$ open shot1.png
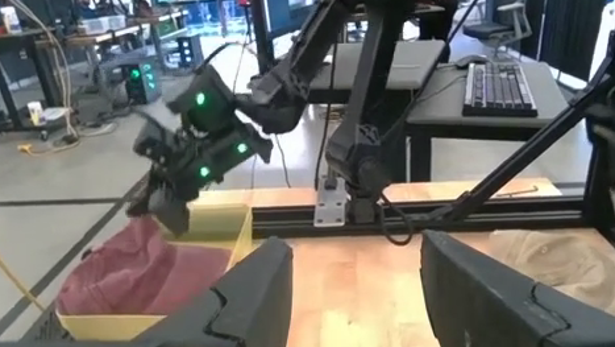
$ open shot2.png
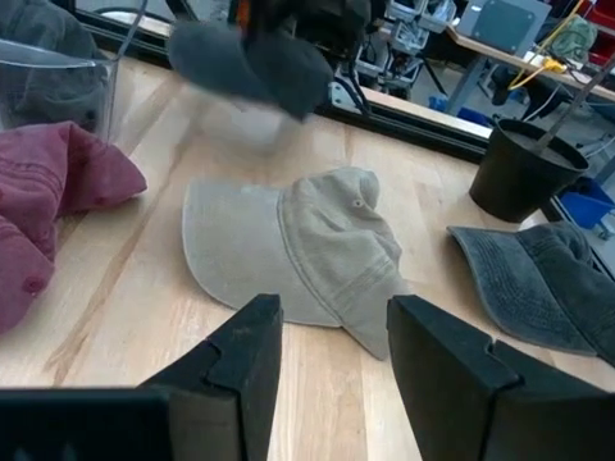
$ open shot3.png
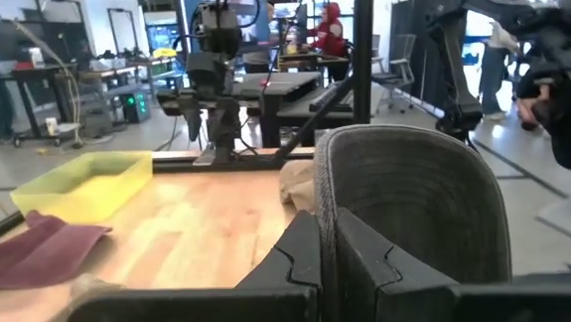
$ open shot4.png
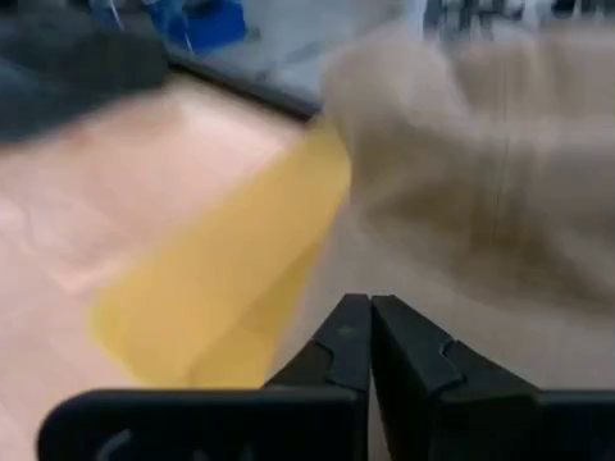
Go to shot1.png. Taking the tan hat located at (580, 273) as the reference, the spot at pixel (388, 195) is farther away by 298 millimetres.
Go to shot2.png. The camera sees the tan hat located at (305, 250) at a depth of 315 millimetres.
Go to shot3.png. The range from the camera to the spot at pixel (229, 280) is 473 millimetres.
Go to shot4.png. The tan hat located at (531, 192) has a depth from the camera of 137 millimetres.
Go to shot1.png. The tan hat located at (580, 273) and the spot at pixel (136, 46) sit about 5442 millimetres from each other.
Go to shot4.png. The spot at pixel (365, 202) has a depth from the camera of 157 millimetres.
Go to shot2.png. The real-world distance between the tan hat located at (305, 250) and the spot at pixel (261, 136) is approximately 252 millimetres.
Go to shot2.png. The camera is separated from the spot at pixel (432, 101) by 3256 millimetres.
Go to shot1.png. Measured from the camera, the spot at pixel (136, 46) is 5113 millimetres away.
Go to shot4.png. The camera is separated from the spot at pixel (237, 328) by 203 millimetres.
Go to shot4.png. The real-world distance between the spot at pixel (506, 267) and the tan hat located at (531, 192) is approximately 27 millimetres.
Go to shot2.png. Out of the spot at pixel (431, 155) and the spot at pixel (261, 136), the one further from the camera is the spot at pixel (431, 155).
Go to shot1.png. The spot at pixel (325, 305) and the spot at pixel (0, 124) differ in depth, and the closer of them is the spot at pixel (325, 305).
